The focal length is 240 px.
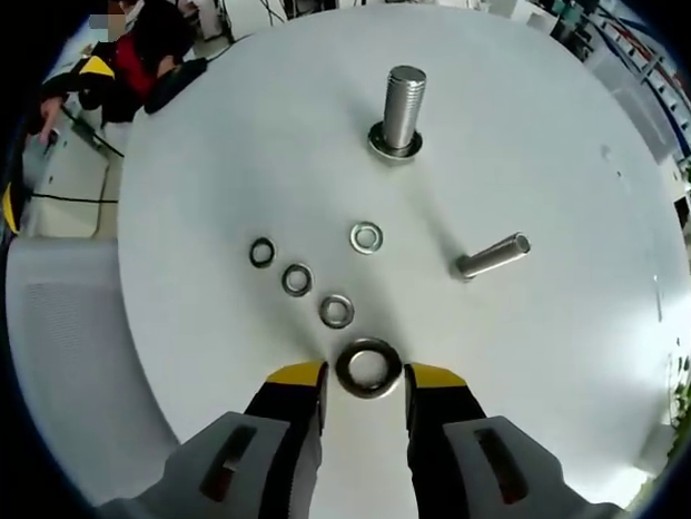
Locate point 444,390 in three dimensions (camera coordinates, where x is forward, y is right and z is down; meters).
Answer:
(0.075, 0.038, 0.050)

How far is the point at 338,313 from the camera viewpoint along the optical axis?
13.2cm

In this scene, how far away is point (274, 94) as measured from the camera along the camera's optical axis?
17.9 cm

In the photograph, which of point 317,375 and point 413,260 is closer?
point 317,375

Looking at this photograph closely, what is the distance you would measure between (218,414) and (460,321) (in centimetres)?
17.5

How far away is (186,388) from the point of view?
0.13 meters

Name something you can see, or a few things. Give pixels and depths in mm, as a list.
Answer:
- white table (215, 136): 173 mm
- large bolt (402, 108): 103 mm
- thin small bolt (492, 256): 93 mm
- large washer (368, 368): 124 mm

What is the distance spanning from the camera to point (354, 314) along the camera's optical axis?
5.19 inches

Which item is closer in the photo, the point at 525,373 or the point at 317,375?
the point at 317,375

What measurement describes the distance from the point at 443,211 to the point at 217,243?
0.15 meters

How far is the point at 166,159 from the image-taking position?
0.576ft

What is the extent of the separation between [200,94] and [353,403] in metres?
0.35

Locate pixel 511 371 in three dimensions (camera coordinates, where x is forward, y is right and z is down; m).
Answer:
(0.115, 0.110, 0.074)

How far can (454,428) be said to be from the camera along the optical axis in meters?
0.05

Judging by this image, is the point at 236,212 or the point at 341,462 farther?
the point at 236,212

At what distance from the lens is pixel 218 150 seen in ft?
0.55

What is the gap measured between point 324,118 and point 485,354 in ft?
0.68

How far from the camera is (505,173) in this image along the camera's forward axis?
0.14 metres
